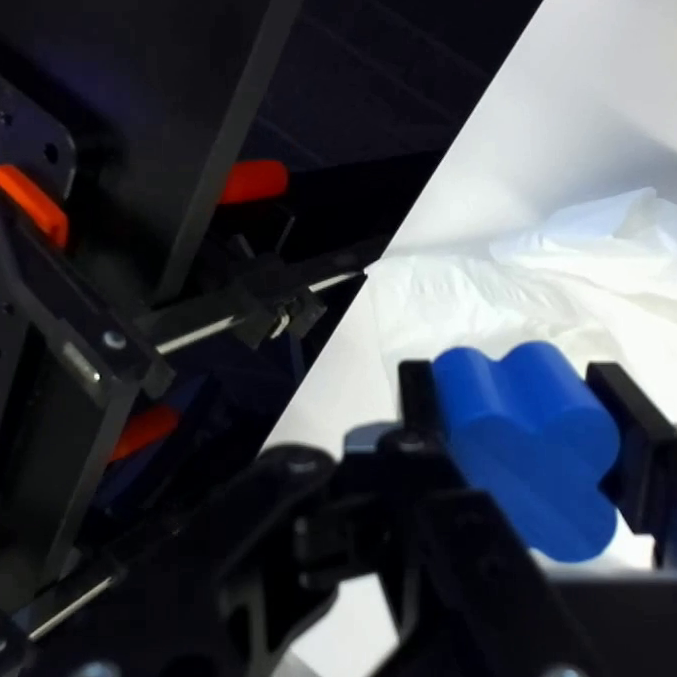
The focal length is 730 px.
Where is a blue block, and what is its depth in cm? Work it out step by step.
Position in the image: (532, 432)
Edges: (462, 348), (609, 541)
Span in the image = √((609 - 462)² + (541 - 348)²) = 243 px
Real span ≈ 5.1 cm
Distance = focal length · real span / span in the image = 730 · 5.1 / 243 = 15.3 cm
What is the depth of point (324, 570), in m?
0.118
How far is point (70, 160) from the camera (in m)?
0.276
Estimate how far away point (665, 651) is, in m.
0.084
